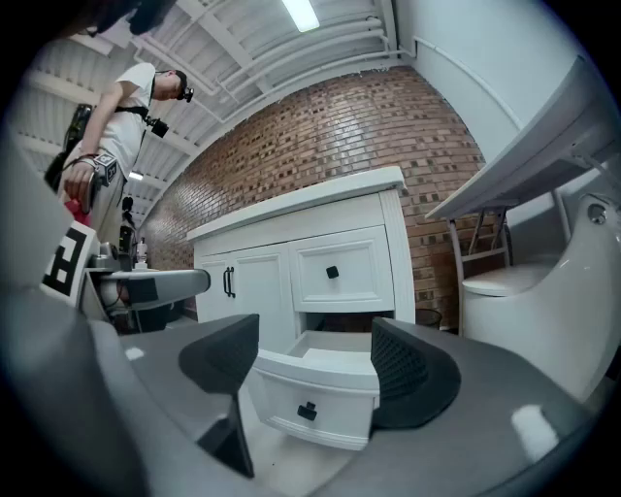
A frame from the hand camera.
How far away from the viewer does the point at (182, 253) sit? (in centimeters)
roughly 182.3 centimeters
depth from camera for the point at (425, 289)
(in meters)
roughly 0.657 meters
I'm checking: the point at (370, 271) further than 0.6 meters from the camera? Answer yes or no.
no
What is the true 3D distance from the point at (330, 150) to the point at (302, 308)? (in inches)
roughly 40.6 inches
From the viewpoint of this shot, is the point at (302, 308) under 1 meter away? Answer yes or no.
yes
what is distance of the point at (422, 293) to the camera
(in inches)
roughly 26.1 inches
